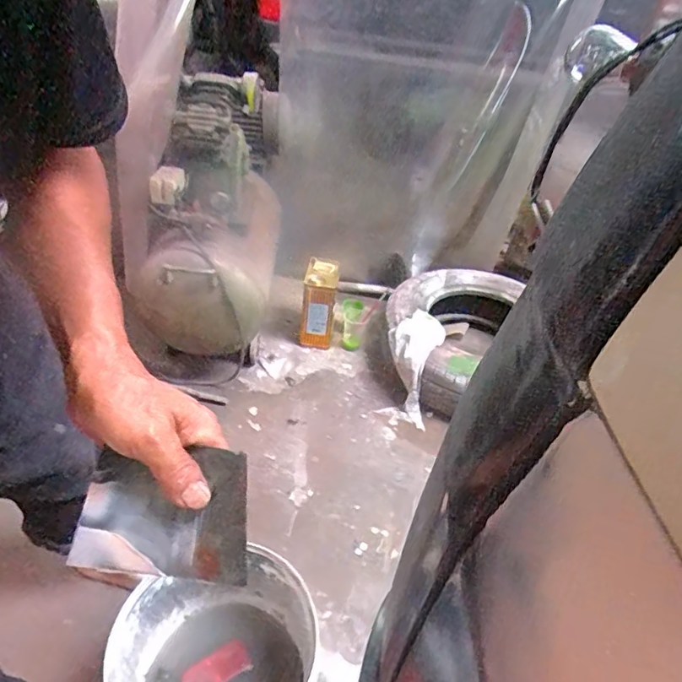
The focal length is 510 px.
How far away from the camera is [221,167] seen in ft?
4.033

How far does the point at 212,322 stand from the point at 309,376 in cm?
37.7

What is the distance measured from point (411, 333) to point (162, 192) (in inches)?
29.70

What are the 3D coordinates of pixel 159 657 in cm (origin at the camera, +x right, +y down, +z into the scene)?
(-30.8, 53.8, 87.1)

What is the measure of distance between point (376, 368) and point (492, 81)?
98.2 cm

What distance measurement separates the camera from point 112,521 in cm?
35.4

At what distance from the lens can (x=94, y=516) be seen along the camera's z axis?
354 mm

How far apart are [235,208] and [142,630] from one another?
0.931 meters

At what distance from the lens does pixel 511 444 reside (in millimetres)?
190

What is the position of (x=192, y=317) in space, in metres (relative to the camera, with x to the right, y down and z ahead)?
(-0.397, -0.062, 1.375)

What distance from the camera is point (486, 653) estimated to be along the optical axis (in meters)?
0.171

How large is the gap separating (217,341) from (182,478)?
3.649 feet

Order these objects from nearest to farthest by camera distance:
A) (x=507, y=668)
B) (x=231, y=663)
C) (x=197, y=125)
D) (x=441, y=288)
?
(x=507, y=668)
(x=231, y=663)
(x=197, y=125)
(x=441, y=288)

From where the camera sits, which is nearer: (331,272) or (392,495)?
(392,495)

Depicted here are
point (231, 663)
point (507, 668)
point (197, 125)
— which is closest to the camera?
point (507, 668)

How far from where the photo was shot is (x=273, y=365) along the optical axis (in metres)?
1.593

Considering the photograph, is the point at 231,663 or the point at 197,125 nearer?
the point at 231,663

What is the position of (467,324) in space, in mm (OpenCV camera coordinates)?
(454, -59, 1844)

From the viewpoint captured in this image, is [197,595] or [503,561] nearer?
[503,561]

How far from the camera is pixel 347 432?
1.460m

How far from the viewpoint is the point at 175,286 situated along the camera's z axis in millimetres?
1278

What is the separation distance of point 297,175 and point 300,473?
3.206 feet

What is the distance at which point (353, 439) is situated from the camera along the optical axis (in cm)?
144.6
